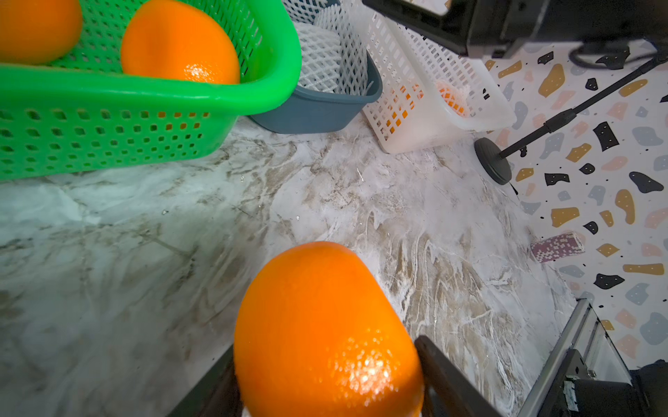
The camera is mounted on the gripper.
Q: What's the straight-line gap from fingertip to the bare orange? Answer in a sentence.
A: From the end effector fingertips to the bare orange it is 1.3 inches.
